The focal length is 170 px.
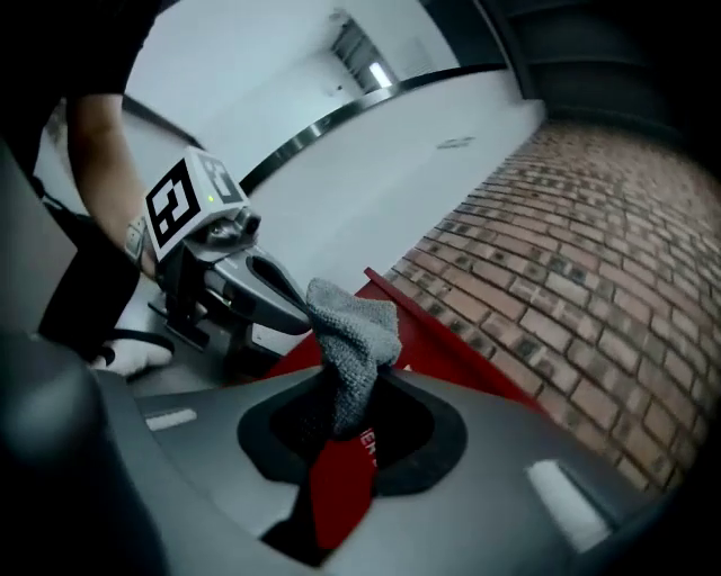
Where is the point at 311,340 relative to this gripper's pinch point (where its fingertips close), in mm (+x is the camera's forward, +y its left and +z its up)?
(214, 83, -61)

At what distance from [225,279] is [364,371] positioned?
0.403 ft

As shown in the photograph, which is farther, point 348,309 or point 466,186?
point 466,186

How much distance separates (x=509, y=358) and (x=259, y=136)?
913 millimetres

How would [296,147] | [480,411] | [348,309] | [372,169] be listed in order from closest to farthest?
[480,411], [348,309], [296,147], [372,169]

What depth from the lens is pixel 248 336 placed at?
1.672ft

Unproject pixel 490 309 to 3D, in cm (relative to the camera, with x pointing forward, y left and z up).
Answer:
(33.6, -31.0, -6.4)

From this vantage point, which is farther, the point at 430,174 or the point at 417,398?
the point at 430,174

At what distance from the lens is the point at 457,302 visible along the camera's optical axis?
0.398m

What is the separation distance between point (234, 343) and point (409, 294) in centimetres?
62.7

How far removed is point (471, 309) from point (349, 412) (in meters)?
0.403

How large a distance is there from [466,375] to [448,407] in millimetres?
140

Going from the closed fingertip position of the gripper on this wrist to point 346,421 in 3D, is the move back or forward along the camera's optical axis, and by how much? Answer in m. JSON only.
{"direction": "back", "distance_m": 0.032}

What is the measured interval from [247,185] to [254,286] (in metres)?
0.527

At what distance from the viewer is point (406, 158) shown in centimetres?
54.9

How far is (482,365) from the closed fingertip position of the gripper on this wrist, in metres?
0.144

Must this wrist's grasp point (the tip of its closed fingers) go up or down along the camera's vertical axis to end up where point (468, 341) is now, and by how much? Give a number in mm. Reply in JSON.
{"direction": "down", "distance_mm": 78}

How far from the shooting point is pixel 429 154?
0.560 m

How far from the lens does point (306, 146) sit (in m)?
0.455

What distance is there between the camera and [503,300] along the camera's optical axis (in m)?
0.328

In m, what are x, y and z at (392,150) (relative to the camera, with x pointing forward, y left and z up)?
(0.531, -0.130, 0.490)

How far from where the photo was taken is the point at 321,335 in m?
0.098

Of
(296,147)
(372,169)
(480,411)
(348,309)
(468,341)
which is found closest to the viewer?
(480,411)

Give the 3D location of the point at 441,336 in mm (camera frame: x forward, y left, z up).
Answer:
(188, -101, -66)

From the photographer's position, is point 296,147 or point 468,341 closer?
point 468,341

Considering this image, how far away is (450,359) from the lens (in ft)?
0.559

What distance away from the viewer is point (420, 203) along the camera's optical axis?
589 millimetres
